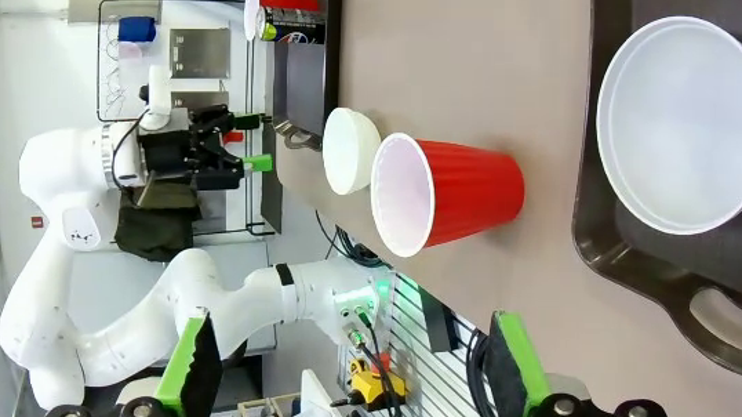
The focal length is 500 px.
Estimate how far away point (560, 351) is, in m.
0.369
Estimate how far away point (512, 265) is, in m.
0.426
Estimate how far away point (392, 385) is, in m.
0.872
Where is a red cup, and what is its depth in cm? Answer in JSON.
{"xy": [439, 194], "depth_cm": 35.1}
